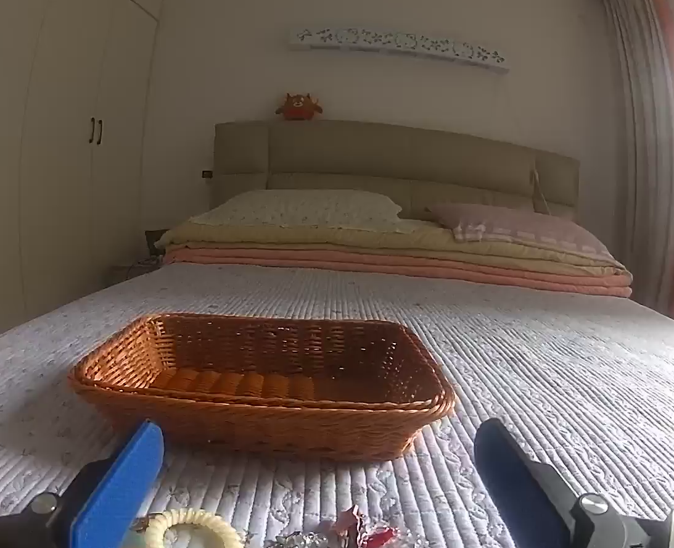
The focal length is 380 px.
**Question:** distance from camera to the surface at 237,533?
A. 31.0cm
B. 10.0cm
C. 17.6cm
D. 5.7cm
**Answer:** C

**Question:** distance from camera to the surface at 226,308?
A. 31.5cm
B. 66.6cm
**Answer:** B

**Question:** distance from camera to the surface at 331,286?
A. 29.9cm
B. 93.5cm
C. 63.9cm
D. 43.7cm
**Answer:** B

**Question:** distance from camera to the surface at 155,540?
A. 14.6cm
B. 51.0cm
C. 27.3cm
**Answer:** A

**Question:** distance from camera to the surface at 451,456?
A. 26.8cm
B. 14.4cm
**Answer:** A

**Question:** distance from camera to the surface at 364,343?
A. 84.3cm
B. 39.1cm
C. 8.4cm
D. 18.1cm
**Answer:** B

